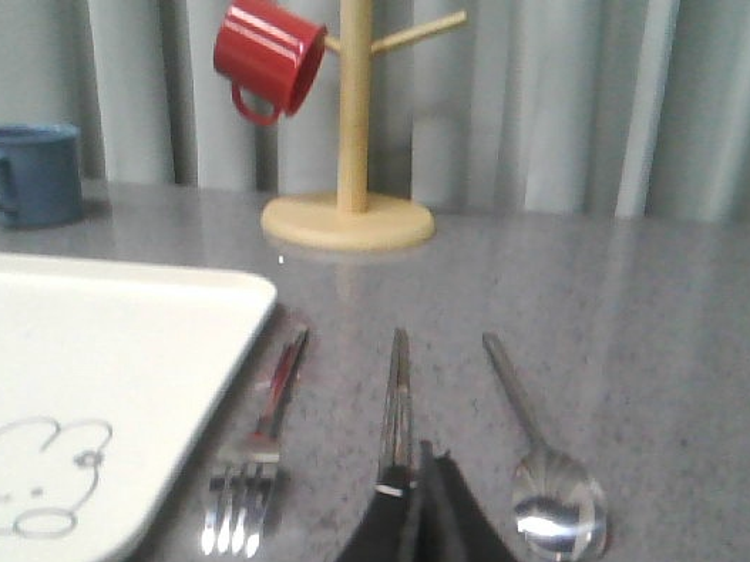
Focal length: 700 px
Prompt: If tape were laid horizontally from the left edge of the picture, which would it reach using less tape, the spoon @ 558,498 or the fork @ 241,484?
Response: The fork

Prompt: If I put my fingers on the right side of the fork @ 241,484, from the camera's view, are they between the fork @ 241,484 and the spoon @ 558,498?
Response: Yes

